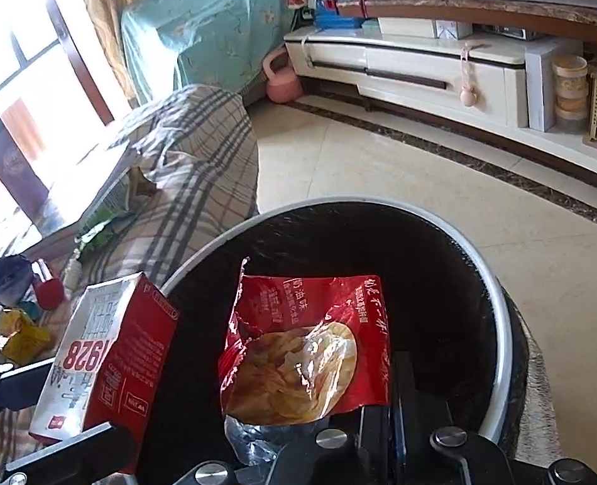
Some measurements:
> For the log: distance between the surface at (535,437) and the surface at (169,161)?
A. 0.524m
B. 0.245m
C. 1.118m
D. 0.115m
A
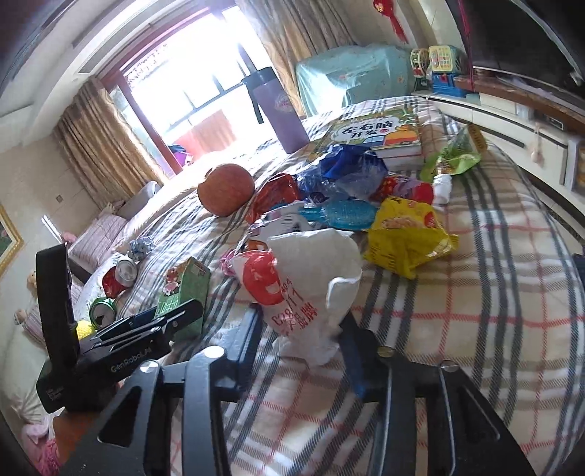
> For the log: distance between the surface at (282,137) and the surface at (331,104)?
A. 1.395m
B. 0.322m
C. 0.670m
D. 2.907m
A
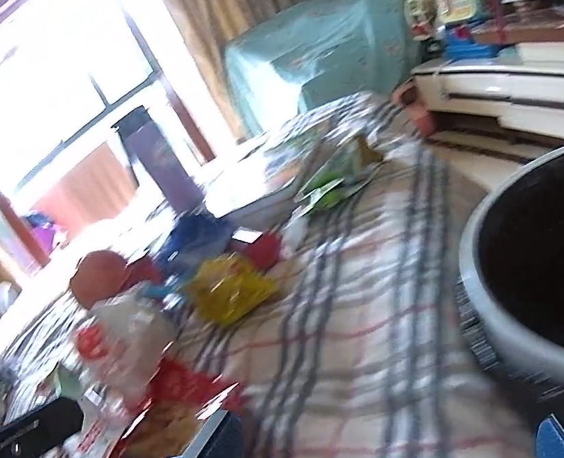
> For the log: distance between the surface at (461,395) and the surface at (331,427)?
A. 0.024m
B. 0.108m
C. 0.040m
D. 0.065m
D
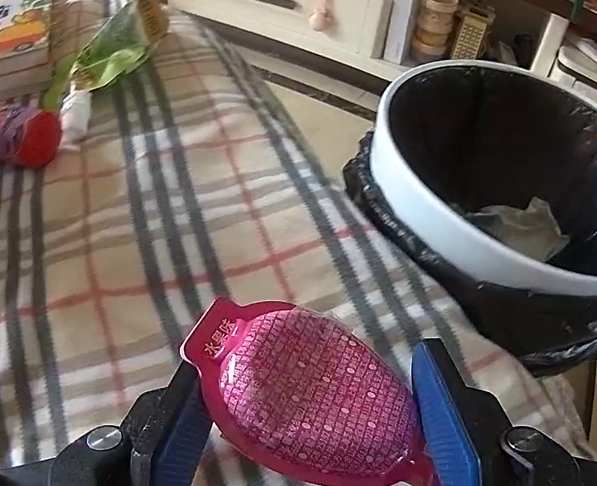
> For the log: distance between the surface at (301,62) and the surface at (344,421)?
A. 2.196m
B. 1.262m
B
